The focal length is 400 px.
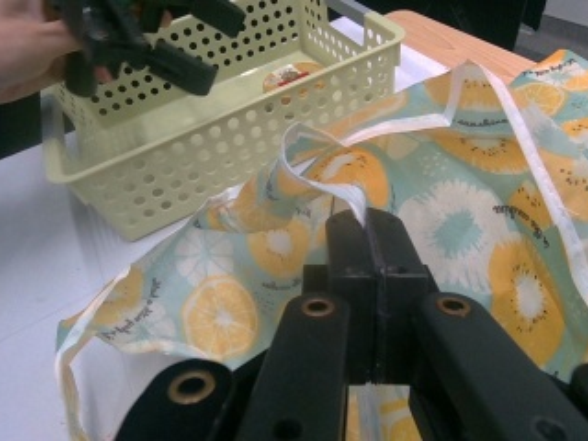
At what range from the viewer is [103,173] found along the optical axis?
28.8cm

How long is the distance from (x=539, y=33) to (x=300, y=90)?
69.99 inches

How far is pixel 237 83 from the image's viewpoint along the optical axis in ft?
1.57

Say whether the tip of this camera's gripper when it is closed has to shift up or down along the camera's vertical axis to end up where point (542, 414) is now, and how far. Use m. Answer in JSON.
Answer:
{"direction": "down", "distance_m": 0.017}

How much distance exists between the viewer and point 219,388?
58mm

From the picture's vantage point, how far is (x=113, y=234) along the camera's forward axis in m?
0.36

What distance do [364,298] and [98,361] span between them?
0.26 meters

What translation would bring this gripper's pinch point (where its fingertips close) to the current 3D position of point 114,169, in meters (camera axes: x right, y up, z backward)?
(-0.143, 0.042, -0.179)

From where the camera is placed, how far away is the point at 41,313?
1.039ft

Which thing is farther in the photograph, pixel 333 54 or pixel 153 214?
pixel 333 54

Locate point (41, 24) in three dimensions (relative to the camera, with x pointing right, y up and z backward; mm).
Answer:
(-163, 127, -270)

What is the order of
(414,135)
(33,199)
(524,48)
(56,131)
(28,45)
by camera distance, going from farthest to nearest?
(524,48) → (33,199) → (56,131) → (28,45) → (414,135)

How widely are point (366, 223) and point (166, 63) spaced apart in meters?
0.21

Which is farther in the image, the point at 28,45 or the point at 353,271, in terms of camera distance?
the point at 28,45

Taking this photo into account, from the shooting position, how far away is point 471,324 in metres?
0.07

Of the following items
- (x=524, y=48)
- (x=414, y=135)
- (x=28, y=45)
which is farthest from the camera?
(x=524, y=48)

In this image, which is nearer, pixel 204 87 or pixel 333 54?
pixel 204 87

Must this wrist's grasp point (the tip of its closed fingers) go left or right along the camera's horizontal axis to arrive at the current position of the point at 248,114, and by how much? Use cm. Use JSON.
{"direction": "left", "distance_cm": 5.2}

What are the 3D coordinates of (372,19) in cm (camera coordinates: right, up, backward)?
(7.0, 17.8, -34.8)

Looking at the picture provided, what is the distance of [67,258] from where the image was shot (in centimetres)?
35.0

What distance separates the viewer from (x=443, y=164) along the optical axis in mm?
155

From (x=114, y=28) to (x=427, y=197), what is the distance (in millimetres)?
218

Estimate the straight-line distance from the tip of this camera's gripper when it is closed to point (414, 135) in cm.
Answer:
6.7

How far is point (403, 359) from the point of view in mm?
79

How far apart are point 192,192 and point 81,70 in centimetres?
12.1

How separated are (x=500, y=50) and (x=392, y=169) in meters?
0.41

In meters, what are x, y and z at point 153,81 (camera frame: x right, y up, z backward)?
(-0.157, 0.156, -0.460)
